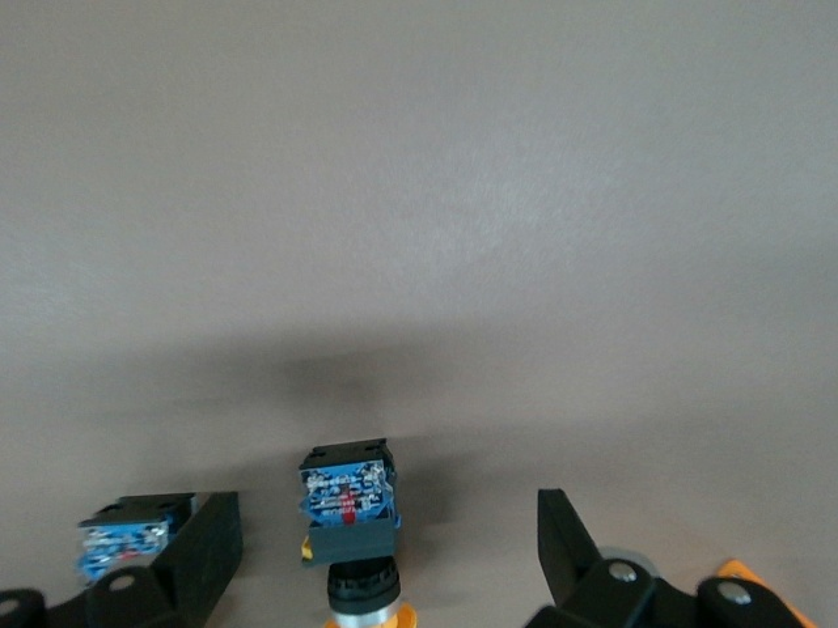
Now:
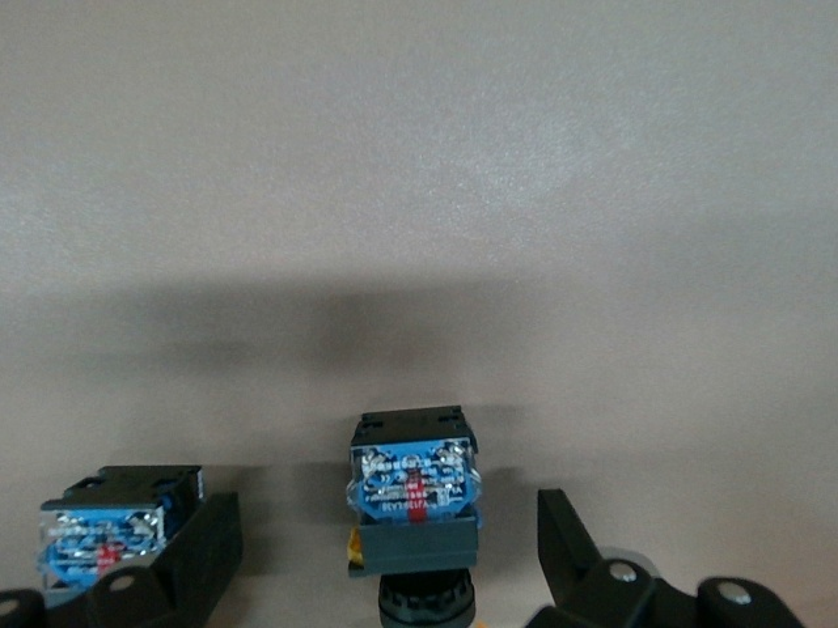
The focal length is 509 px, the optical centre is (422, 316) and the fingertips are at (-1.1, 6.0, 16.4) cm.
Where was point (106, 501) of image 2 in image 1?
[124, 519]
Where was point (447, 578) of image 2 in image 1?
[374, 565]
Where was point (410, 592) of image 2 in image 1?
[347, 576]
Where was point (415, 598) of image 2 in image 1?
[351, 581]
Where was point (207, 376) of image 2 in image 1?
[196, 424]
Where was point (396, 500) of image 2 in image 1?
[333, 508]
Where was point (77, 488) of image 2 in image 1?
[103, 512]
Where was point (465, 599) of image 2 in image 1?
[389, 581]
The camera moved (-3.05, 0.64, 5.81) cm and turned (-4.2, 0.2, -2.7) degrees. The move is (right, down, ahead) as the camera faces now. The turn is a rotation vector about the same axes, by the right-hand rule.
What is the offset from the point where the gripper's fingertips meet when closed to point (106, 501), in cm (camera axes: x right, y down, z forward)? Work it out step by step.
In image 1: (124, 519)
Lens distortion: small
Corrected for the turn = (124, 519) rotated by (4.2, -0.2, 2.7) degrees = (121, 463)
Parallax in y = 463 − 501 = -38 px
Pixels from centre = 463 − 316 = 147 px
Depth = (focal length × move down − pixels from centre × move ahead) / parallax = (509 × 0.64 − 147 × 5.81) / (-38) = (325.76 − 854.07) / (-38) = -528.31 / (-38) = 13.9 cm
Right of the camera ≈ -8.7 cm
Down from the camera ≈ 5.2 cm
Offset = (right, down, depth) − fingertips = (-8.7, 5.2, 13.9) − (-1.1, 6.0, 16.4) = (-7.6, -0.8, -2.5) cm
Would the fingertips close on that exact spot? no
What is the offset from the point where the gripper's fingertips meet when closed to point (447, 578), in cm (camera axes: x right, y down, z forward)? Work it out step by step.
In image 1: (374, 565)
Lens distortion: small
Corrected for the turn = (374, 565) rotated by (4.2, -0.2, 2.7) degrees = (363, 518)
Parallax in x = 363 − 447 = -84 px
Pixels from centre = 363 − 422 = -59 px
Depth = (focal length × move right − pixels from centre × move ahead) / parallax = (509 × (-3.05) − (-59) × 5.81) / (-84) = (-1552.45 − (-342.79)) / (-84) = -1209.66 / (-84) = 14.4 cm
Right of the camera = (x − centre x) × depth / focal length = (447 − 422) × 14.4 / 509 = 0.7 cm
Down from the camera = (y − centre y) × depth / focal length = (578 − 316) × 14.4 / 509 = 7.4 cm
Offset = (right, down, depth) − fingertips = (0.7, 7.4, 14.4) − (-1.1, 6.0, 16.4) = (1.8, 1.4, -2.0) cm
Would the fingertips close on that exact spot? maybe
